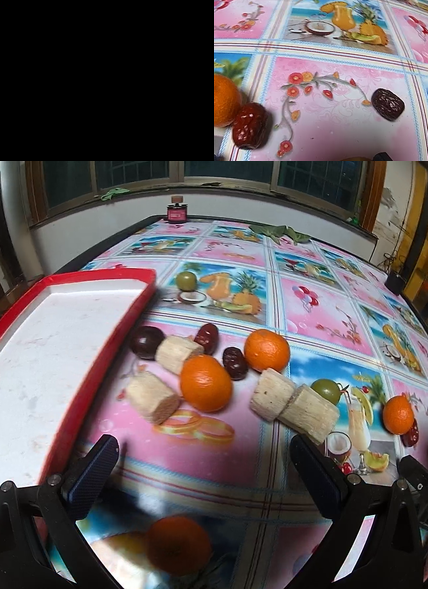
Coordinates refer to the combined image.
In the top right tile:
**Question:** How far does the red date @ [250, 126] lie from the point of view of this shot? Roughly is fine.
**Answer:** about 11 cm

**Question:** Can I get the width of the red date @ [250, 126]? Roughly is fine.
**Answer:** about 2 cm

